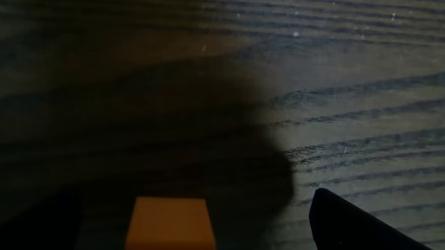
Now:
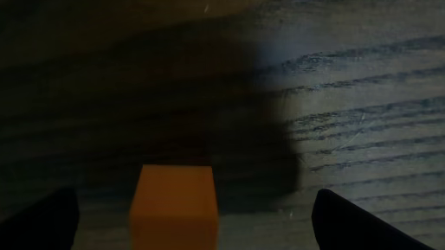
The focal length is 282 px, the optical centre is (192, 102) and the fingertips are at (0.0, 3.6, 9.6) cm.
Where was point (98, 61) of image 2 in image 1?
[102, 91]
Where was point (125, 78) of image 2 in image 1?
[127, 108]
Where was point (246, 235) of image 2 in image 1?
out of view
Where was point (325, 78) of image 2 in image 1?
[309, 113]
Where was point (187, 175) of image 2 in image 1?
[183, 203]
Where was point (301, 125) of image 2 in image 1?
[290, 158]
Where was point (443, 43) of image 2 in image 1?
[406, 85]
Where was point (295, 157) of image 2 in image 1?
[285, 189]
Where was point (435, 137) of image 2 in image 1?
[411, 170]
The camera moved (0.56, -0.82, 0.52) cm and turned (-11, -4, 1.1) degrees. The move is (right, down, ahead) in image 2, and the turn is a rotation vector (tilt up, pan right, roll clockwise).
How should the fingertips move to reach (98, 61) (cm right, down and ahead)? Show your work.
Match in image 1: (102, 91)
Lens distortion: small
With the camera's turn undone = (102, 91) rotated by (11, 4, -1.1) degrees = (121, 38)
Parallax in x = 121 - 98 = 23 px
Pixels from centre = 121 - 192 = -71 px
Depth = (focal length * move right - pixels from centre * move ahead) / parallax = (282 * 0.56 - (-71) * 0.52) / 23 = (157.92 - (-36.92)) / 23 = 194.84 / 23 = 8.5 cm
Right of the camera = (x - centre x) * depth / focal length = (98 - 192) * 8.5 / 282 = -2.8 cm
Down from the camera = (y - centre y) * depth / focal length = (61 - 102) * 8.5 / 282 = -1.2 cm
Offset = (right, down, depth) - fingertips = (-2.8, -1.2, 8.5) - (0.0, 3.6, 9.6) = (-2.8, -4.8, -1.1) cm
If I closed now, would that point be between the fingertips? no
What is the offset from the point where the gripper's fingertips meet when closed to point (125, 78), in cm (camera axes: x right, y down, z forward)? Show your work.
Match in image 1: (127, 108)
Lens distortion: small
With the camera's turn undone = (127, 108) rotated by (11, 4, -1.1) degrees = (146, 55)
Parallax in y = 55 - 78 = -23 px
Pixels from centre = 55 - 102 = -47 px
Depth = (focal length * move down - pixels from centre * move ahead) / parallax = (282 * (-0.82) - (-47) * 0.52) / (-23) = (-231.24 - (-24.44)) / (-23) = -206.8 / (-23) = 9.0 cm
Right of the camera = (x - centre x) * depth / focal length = (125 - 192) * 9.0 / 282 = -2.1 cm
Down from the camera = (y - centre y) * depth / focal length = (78 - 102) * 9.0 / 282 = -0.8 cm
Offset = (right, down, depth) - fingertips = (-2.1, -0.8, 9.0) - (0.0, 3.6, 9.6) = (-2.1, -4.4, -0.6) cm
If I closed now, would that point be between the fingertips? no
